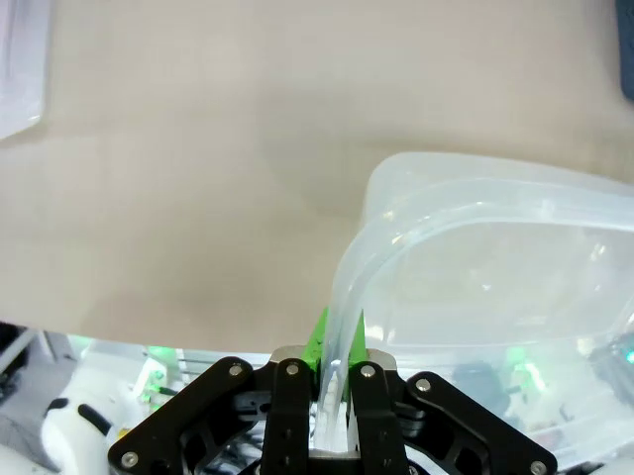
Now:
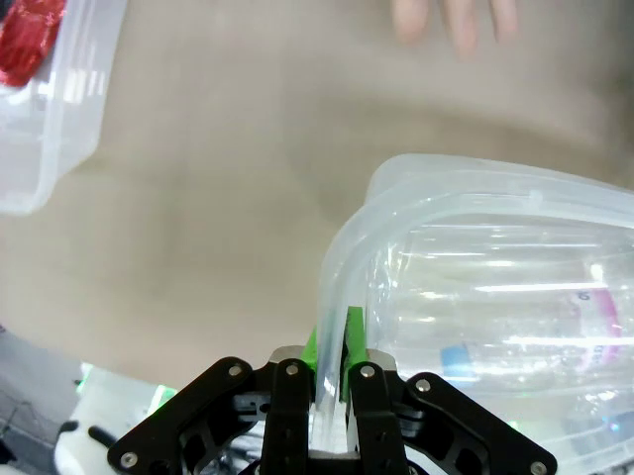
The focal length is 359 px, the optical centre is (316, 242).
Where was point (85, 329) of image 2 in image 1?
[57, 294]
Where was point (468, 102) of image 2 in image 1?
out of view
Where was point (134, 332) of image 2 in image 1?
[95, 284]
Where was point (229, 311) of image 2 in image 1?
[167, 237]
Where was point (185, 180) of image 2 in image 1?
[109, 120]
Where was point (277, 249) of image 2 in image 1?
[194, 161]
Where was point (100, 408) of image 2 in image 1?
[90, 386]
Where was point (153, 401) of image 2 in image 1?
[143, 377]
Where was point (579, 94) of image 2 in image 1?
out of view
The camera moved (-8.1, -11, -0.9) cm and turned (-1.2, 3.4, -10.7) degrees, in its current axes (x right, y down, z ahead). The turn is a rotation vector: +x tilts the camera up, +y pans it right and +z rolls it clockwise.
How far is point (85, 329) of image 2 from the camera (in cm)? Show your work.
In image 1: (57, 294)
Lens distortion: too large to triangulate
Depth ≈ 36.2 cm
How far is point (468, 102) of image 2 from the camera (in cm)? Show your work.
In image 1: out of view, so can't triangulate
Depth ≈ 26.2 cm
